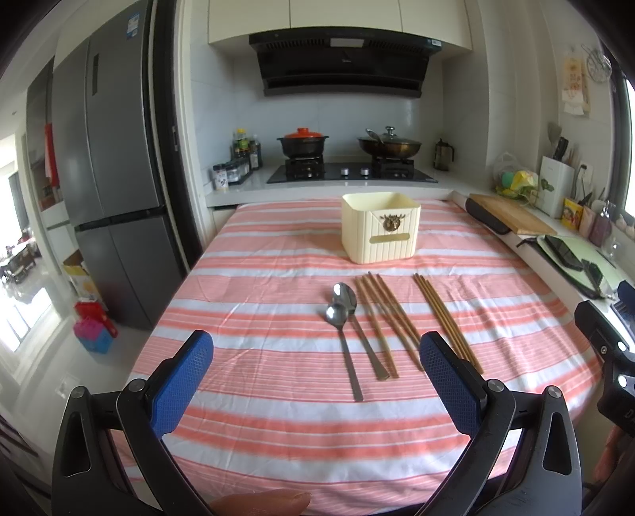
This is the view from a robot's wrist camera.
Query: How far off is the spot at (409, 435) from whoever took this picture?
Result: Somewhere near 21.7 cm.
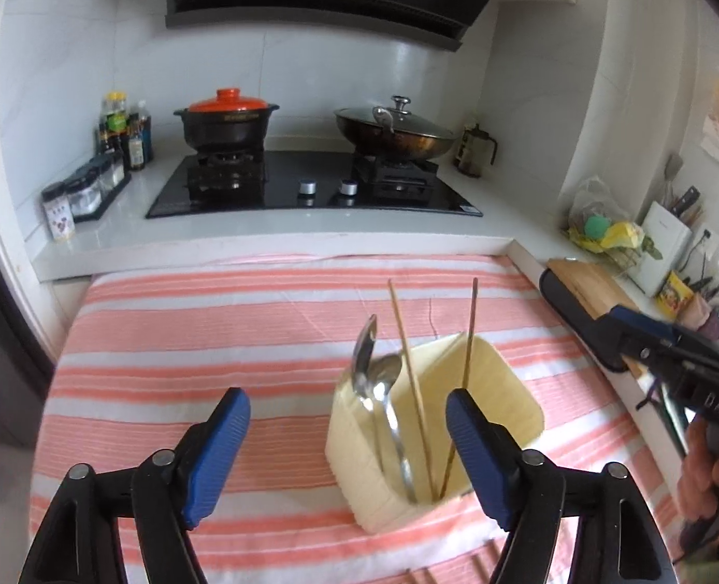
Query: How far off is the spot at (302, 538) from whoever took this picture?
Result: Somewhere near 22.7 cm.
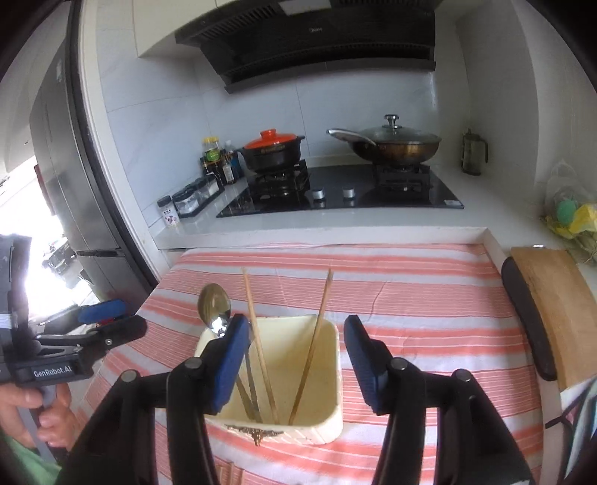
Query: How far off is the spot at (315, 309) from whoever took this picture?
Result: Somewhere near 41.4 cm.
